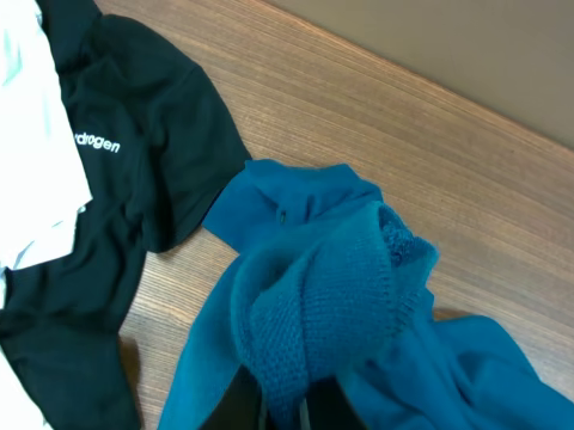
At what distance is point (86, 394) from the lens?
29.9 cm

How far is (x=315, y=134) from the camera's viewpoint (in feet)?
1.438

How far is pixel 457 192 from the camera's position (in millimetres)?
457

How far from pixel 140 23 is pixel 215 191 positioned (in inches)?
8.09

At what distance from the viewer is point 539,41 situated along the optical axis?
385 millimetres

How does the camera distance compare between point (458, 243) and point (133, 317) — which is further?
point (458, 243)

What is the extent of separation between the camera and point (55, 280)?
13.38 inches

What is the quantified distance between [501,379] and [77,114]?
0.491m

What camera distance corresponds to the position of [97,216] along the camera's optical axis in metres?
0.357

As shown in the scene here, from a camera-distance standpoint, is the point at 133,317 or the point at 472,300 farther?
the point at 472,300

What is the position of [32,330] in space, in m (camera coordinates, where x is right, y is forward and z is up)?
(-0.203, 0.308, -0.092)

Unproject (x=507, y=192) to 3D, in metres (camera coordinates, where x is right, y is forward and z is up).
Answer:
(0.271, 0.472, 0.027)

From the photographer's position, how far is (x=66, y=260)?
1.132ft

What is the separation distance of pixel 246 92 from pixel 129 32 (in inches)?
5.32

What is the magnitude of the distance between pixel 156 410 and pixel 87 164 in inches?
9.27

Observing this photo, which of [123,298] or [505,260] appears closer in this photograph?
[123,298]

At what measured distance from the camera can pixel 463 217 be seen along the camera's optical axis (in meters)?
0.451

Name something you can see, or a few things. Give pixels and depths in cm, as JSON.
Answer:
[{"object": "black tee", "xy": [133, 155], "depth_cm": 36.8}, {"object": "white garment", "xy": [2, 142], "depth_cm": 34.5}]
